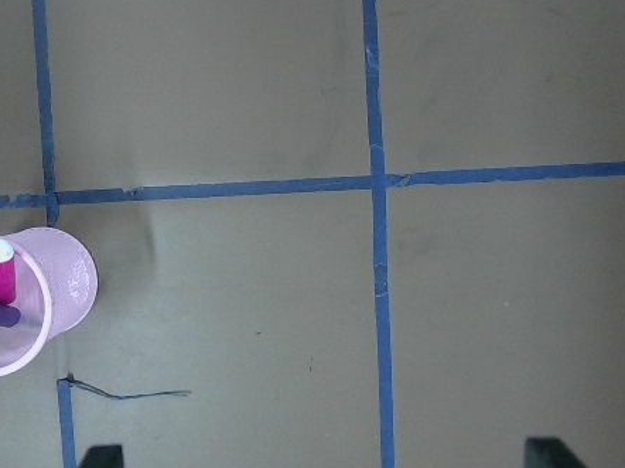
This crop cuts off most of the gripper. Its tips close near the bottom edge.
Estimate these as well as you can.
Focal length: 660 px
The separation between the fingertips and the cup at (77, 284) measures 34 centimetres.
